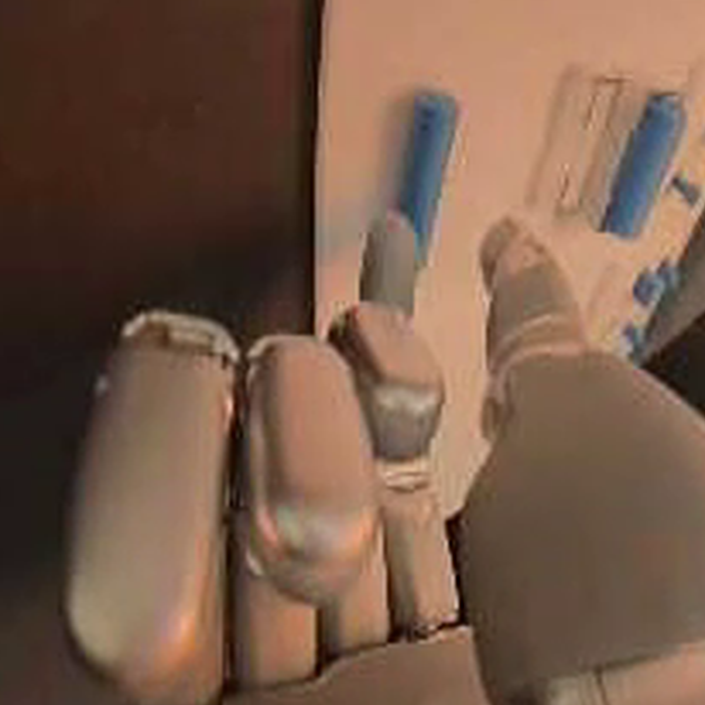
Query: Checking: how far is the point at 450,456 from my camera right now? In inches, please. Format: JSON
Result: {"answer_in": 12.2}
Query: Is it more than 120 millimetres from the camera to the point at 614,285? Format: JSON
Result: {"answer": true}
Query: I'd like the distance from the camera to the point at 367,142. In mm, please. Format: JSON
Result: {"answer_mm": 136}
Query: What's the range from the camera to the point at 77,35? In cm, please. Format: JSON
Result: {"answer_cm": 8.5}
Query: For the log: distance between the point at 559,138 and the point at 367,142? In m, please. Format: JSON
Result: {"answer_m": 0.095}
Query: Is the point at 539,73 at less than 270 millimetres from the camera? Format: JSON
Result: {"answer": true}
